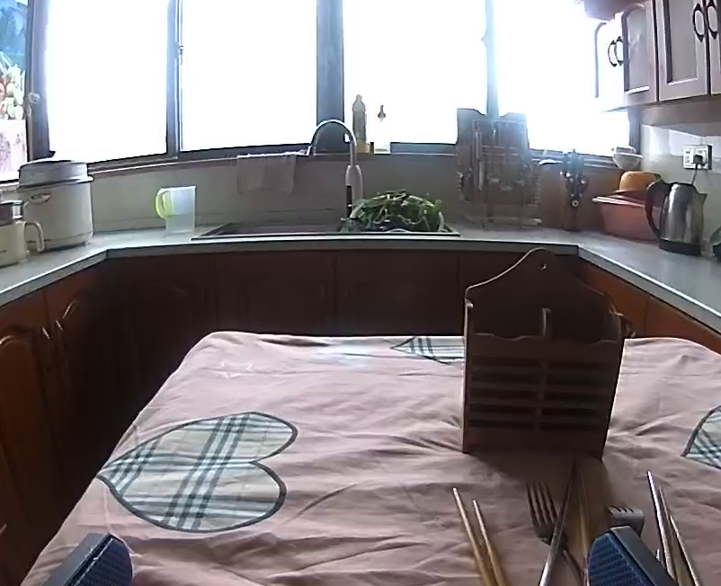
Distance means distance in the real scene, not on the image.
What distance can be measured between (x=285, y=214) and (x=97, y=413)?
99.6 centimetres

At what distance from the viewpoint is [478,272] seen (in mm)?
1567

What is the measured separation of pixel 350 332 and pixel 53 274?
851 mm

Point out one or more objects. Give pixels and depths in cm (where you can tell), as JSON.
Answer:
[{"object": "fork", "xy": [544, 518], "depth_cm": 38.7}, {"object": "sink", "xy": [312, 229]}, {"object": "brown wooden utensil holder", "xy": [538, 375], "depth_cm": 47.2}]

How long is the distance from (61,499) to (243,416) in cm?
104.8

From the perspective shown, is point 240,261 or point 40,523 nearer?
point 40,523

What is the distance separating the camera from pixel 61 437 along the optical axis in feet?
4.24

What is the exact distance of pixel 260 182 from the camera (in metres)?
2.05

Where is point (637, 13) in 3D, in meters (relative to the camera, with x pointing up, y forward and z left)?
(0.964, 1.514, -0.904)

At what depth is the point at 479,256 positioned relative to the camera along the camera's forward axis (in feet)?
5.11

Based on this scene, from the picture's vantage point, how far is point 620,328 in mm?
456

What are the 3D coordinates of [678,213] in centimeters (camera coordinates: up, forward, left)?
(27.9, 152.2, -98.3)

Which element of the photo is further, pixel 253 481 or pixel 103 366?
pixel 103 366

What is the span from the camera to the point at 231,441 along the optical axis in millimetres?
507

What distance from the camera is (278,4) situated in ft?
6.95

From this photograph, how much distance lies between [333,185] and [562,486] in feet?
5.68

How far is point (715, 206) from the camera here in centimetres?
156.9

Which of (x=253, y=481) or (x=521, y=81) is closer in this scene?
(x=253, y=481)
